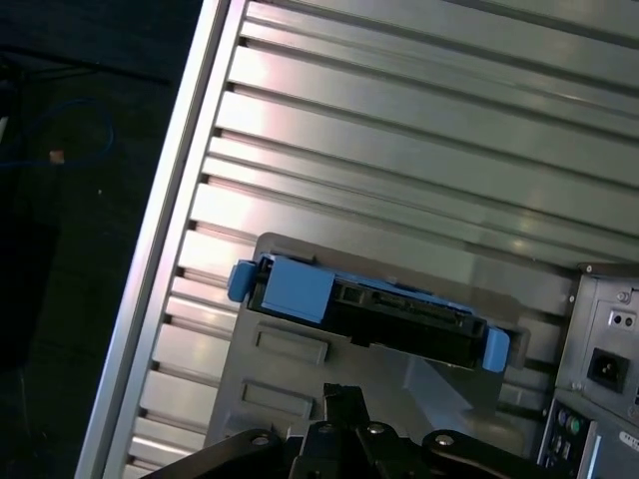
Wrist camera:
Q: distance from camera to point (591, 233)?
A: 32.2 cm
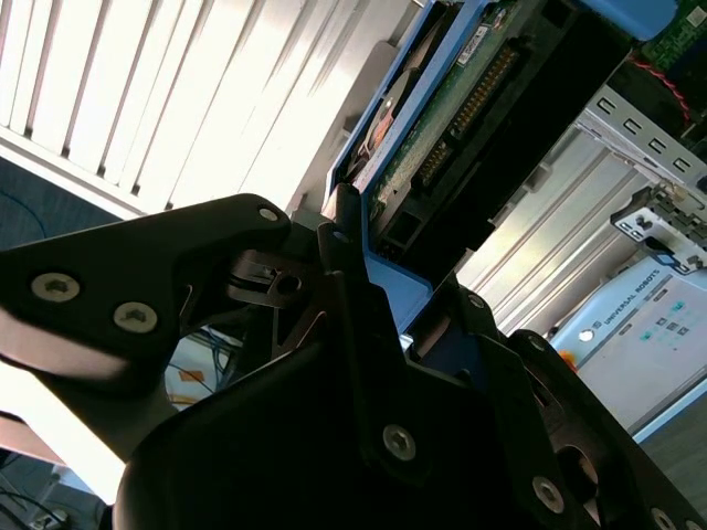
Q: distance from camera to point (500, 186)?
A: 12.2 cm
